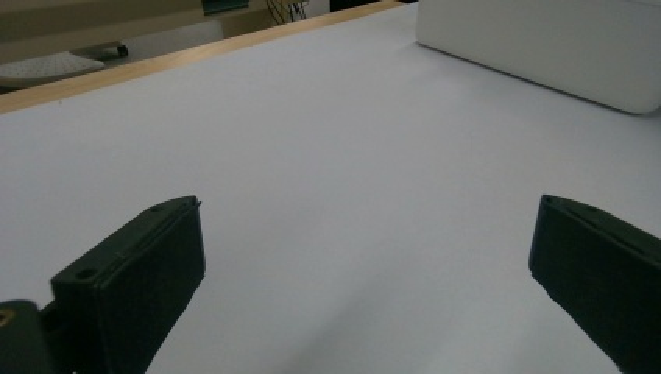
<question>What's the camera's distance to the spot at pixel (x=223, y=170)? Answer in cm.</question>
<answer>23.8 cm</answer>
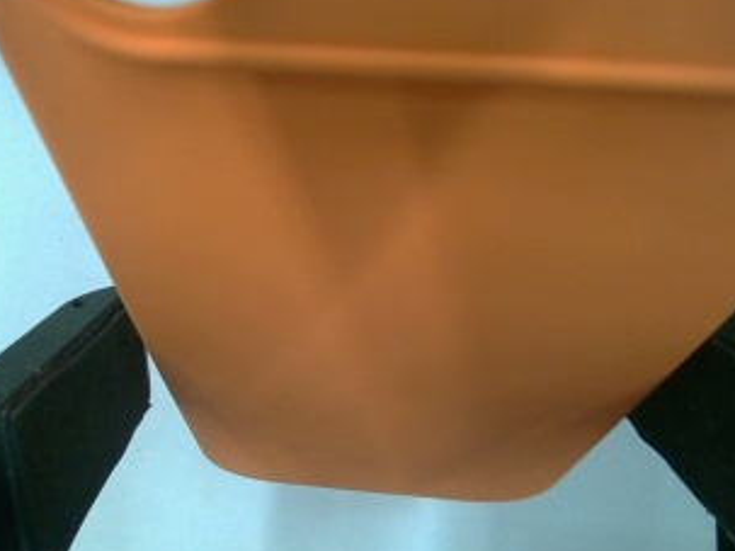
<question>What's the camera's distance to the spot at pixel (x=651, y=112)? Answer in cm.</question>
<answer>3.9 cm</answer>
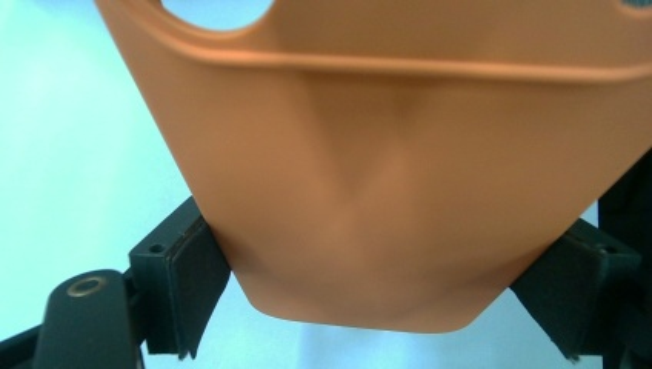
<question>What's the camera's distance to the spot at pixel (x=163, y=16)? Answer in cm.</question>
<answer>3.6 cm</answer>
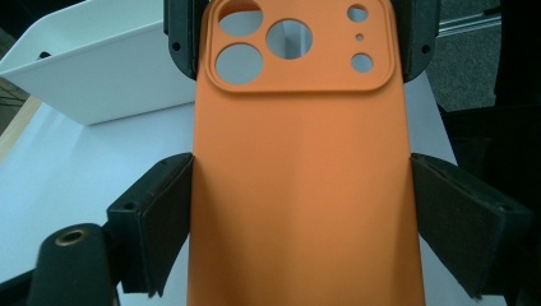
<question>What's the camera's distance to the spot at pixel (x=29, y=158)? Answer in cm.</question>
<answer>33.9 cm</answer>
